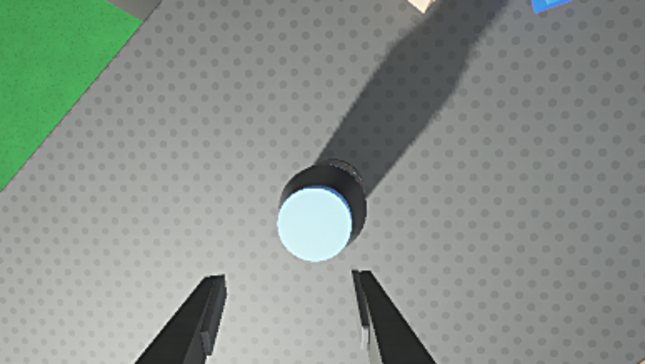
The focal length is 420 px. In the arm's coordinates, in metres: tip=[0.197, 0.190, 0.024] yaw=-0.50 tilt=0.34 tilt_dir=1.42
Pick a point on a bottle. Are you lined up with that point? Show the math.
Bottle: pixel (322, 211)
Spot straight below the gripper: (312, 235)
Gap right in the picture ~ 0.004 m
Gap up in the picture ~ 0.009 m
Picture right, in the arm's axes = (cos(yaw), sin(yaw)) = (cos(-0.50), sin(-0.50)) = (0.878, -0.479)
Picture up, in the arm's axes = (-sin(yaw), cos(yaw)) = (0.479, 0.878)
Move = gap right * picture right + gap up * picture up = 0.004 * (0.878, -0.479) + 0.009 * (0.479, 0.878) = (0.008, 0.006) m
Goal = tip + move = (0.197, 0.190) + (0.008, 0.006) = (0.205, 0.196) m
Length of the move = sqrt(0.008**2 + 0.006**2) = 0.010 m
Lined up (within 0.02 m)? 0.010 < 0.02, so yes
